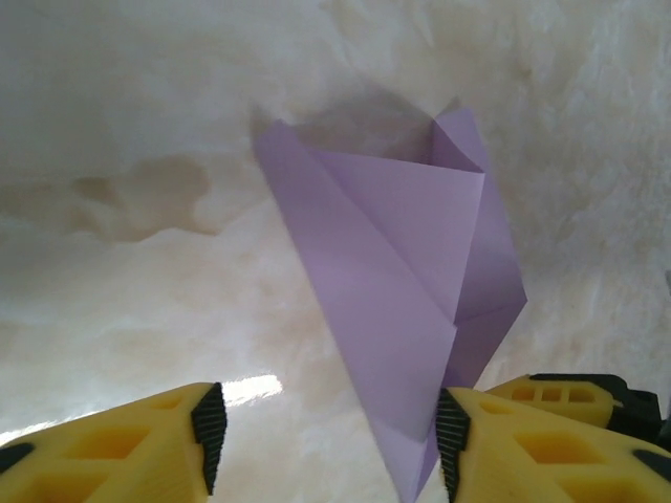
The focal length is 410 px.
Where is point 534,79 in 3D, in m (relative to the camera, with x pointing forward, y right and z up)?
(0.244, 0.123, 0.105)

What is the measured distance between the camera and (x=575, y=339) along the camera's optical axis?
32.3 cm

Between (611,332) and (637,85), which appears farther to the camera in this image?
(611,332)

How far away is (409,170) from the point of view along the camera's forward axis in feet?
0.466

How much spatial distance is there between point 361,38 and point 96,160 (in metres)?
0.114

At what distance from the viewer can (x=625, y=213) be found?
1.134ft

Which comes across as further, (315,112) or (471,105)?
(471,105)

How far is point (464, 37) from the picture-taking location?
205 millimetres

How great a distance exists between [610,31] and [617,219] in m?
0.143

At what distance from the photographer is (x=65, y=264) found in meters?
0.122

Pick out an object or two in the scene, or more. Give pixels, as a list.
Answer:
- plane [398,263]

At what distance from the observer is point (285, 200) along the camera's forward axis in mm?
159

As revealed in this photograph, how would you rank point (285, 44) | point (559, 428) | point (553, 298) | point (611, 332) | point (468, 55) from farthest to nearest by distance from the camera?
point (611, 332)
point (553, 298)
point (468, 55)
point (285, 44)
point (559, 428)

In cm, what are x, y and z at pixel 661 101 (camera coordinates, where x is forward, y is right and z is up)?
(35.5, 29.0, 13.4)

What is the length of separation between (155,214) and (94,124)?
31 millimetres

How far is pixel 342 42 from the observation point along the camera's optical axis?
16.5 cm

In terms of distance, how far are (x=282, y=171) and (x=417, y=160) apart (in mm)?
74

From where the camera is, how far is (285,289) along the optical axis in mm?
166
